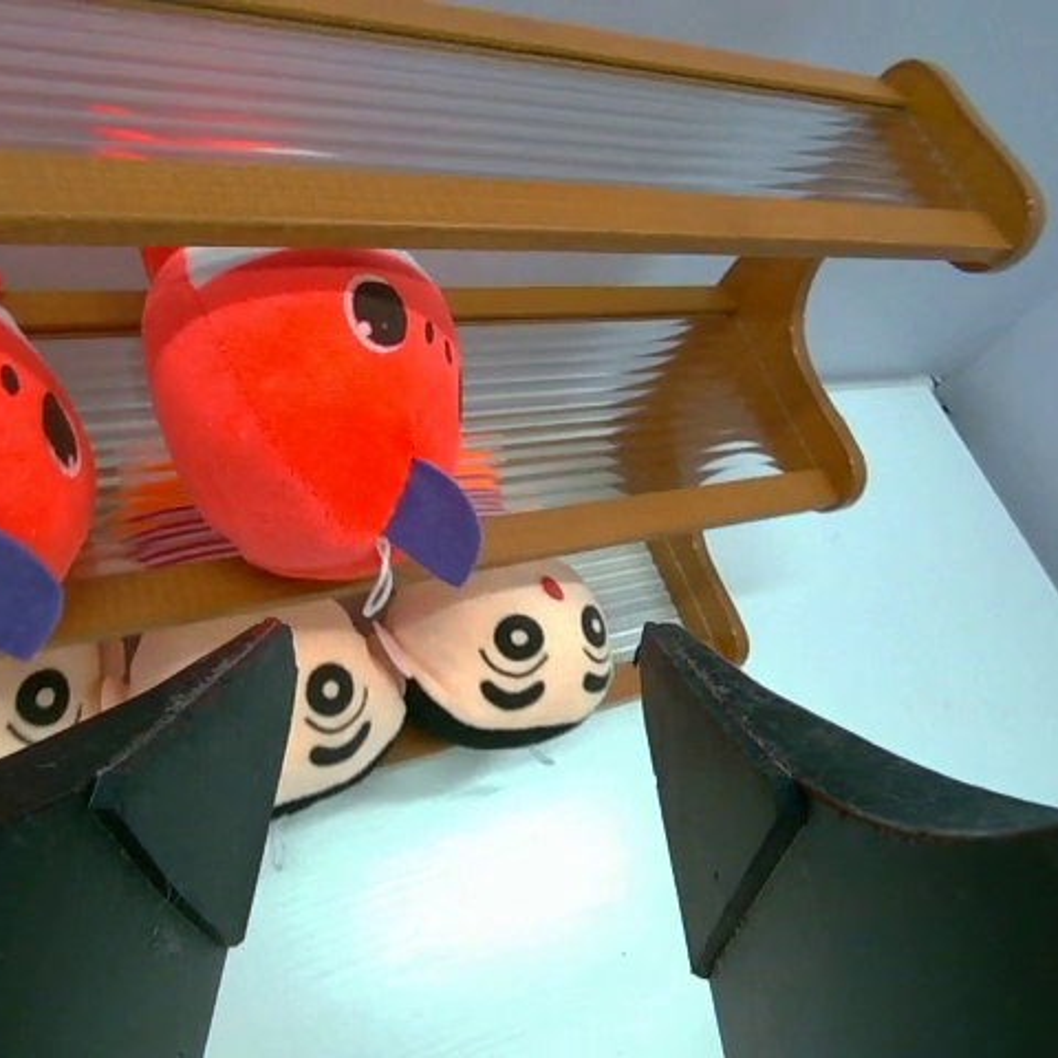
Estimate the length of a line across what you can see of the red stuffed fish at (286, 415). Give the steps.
Real span ≈ 8.8 cm
Edge pixels: (157, 415), (459, 415)
Apparent span = 459 - 157 = 302 px
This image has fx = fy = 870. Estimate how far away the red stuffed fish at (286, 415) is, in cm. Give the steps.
Distance = focal length · real span / apparent span = 870 · 8.8 / 302 = 25.4 cm
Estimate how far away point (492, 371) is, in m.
0.416
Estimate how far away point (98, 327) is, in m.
0.330
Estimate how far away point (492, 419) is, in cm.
41.1
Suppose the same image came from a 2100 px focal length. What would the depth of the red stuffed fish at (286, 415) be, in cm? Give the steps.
Distance = focal length · real span / apparent span = 2100 · 8.8 / 302 = 61.2 cm
